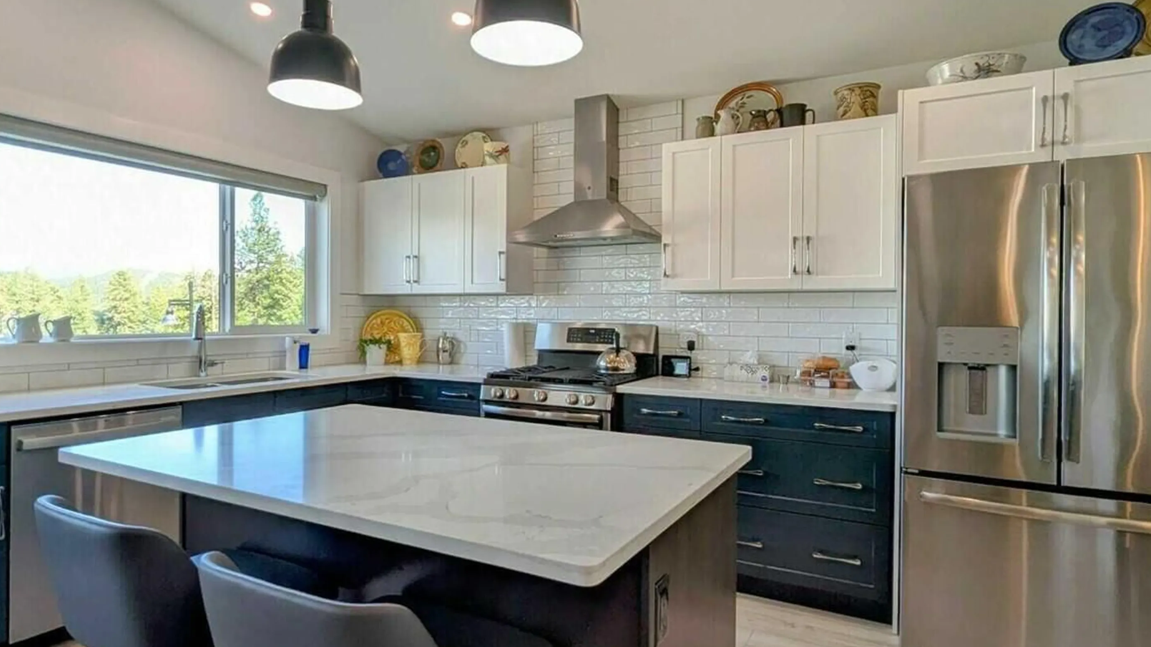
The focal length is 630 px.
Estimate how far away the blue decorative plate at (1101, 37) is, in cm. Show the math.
Edges: (1057, 40), (1145, 26)
Real size ≈ 32.5 cm
Apparent size = √((1145 - 1057)² + (40 - 26)²) = 89 px
Distance from the camera = focal length × real size / apparent size = 630 × 32.5 / 89 = 230.1 cm
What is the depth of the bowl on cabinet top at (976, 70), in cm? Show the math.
Edges: (926, 73), (1026, 59)
Real size ≈ 39.6 cm
Apparent size = √((1026 - 926)² + (73 - 59)²) = 101 px
Distance from the camera = focal length × real size / apparent size = 630 × 39.6 / 101 = 247.0 cm
